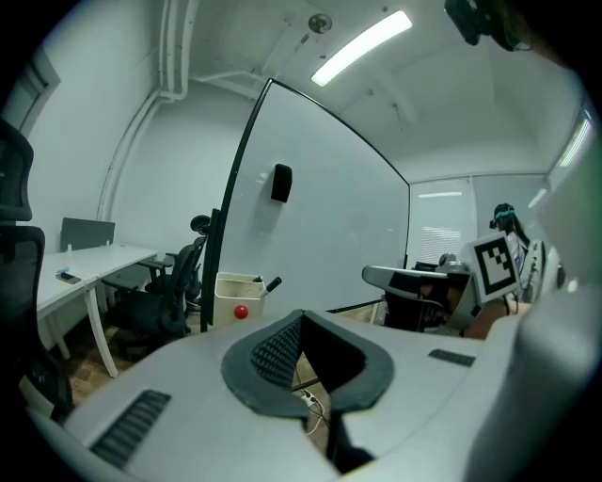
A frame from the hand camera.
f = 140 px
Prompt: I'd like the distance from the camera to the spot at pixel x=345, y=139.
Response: about 56.8 cm

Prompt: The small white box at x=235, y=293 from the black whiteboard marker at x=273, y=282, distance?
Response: about 10.8 cm

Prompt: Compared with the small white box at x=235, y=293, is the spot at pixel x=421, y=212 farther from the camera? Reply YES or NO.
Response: YES

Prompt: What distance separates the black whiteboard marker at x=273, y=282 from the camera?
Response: about 31.3 cm

